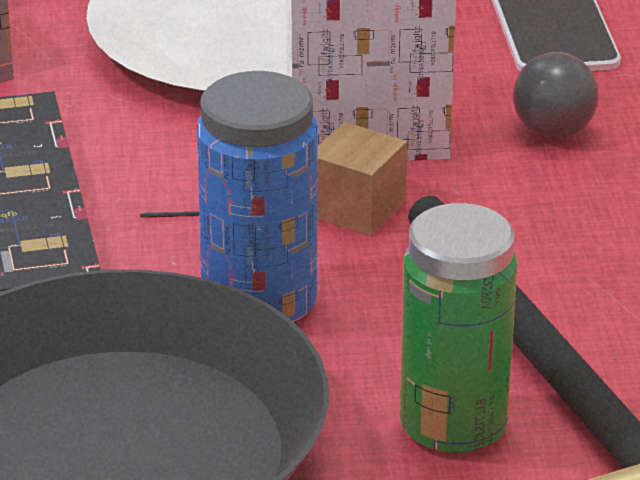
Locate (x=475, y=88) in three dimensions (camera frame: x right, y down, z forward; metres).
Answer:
(0.109, -0.106, 1.745)

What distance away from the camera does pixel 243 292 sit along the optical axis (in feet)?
4.803

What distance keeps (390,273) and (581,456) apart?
20.7 centimetres

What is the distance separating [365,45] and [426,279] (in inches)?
11.95

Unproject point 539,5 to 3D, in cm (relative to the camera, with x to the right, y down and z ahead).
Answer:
(16.0, -17.1, 182.6)

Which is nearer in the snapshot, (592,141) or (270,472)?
(270,472)

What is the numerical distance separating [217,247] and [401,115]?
221mm

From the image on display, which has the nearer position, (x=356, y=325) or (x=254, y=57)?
(x=356, y=325)

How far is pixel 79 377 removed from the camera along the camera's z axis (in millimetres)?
1463

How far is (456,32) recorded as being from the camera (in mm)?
1810

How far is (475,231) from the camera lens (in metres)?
1.356

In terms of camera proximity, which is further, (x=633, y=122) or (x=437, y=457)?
(x=633, y=122)

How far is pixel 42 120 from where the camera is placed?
166.0 centimetres

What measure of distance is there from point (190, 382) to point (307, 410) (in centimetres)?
9.4

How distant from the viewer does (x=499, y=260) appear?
1343mm

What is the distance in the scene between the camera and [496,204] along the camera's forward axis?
5.326 ft

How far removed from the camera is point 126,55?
68.77 inches
